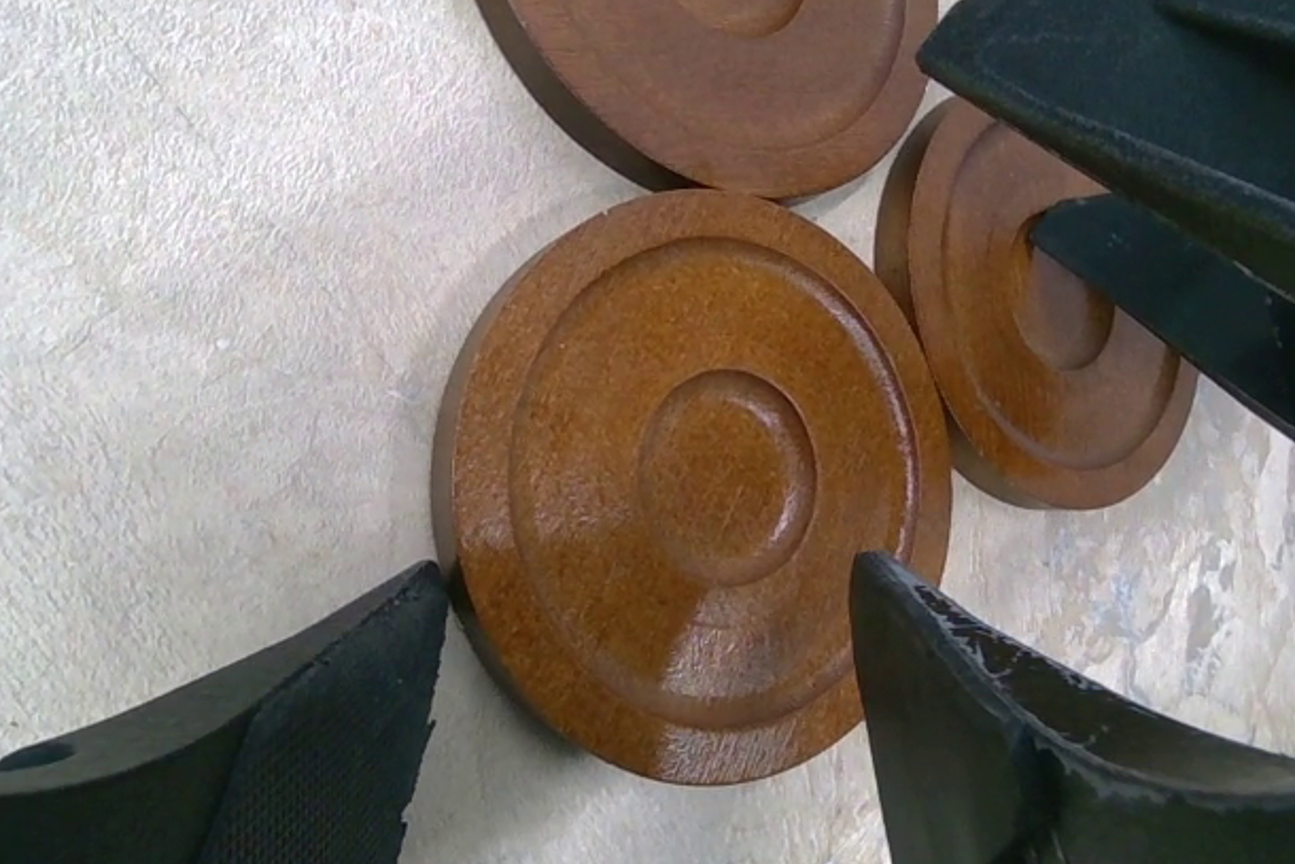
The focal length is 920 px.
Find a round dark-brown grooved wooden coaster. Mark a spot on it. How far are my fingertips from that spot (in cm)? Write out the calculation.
Where the fingertips would meet: pixel (653, 573), depth ≈ 14.8 cm
Round dark-brown grooved wooden coaster: pixel (691, 421), depth ≈ 17.1 cm
Forward = object depth - fingertip depth = 17.1 - 14.8 = 2.3 cm
Right of the fingertips ≈ 0.6 cm
Down from the fingertips ≈ -2.4 cm
Straight-line distance = √(forward² + right² + down²) = √(2.3² + 0.6² + (-2.4)²) = 3.4 cm
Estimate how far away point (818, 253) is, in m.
0.18
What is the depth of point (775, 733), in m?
0.17
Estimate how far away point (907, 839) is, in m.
0.11
